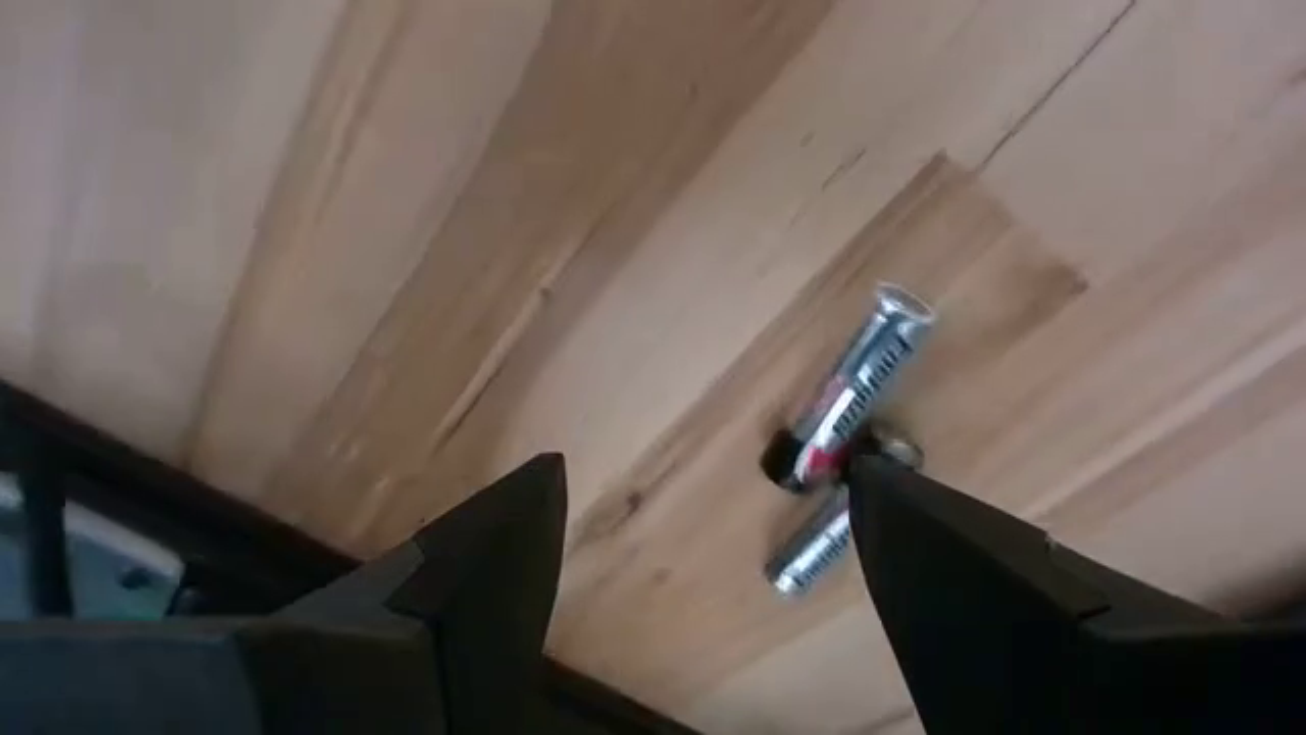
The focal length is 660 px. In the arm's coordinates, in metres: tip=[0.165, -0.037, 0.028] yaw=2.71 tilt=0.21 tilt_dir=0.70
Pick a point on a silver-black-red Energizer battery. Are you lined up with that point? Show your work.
Silver-black-red Energizer battery: pixel (809, 446)
Where the gripper would land: (720, 356)
Offset right in the image ≈ 0.022 m
Offset up in the image ≈ -0.019 m
Image right, in the arm's axes = (cos(yaw), sin(yaw)) = (cos(2.71), sin(2.71)) = (-0.908, 0.418)
Image up, in the arm's axes = (-sin(yaw), cos(yaw)) = (-0.418, -0.908)
Move = offset right · image right + offset up · image up = 0.022 · (-0.908, 0.418) + (-0.019) · (-0.418, -0.908) = (-0.012, 0.026) m
New position = tip + move = (0.165, -0.037) + (-0.012, 0.026) = (0.153, -0.011) m
Distance to move = √((-0.012)² + 0.026²) = 0.029 m
Lined up (within 0.02 m)? 0.029 ≥ 0.02, so no
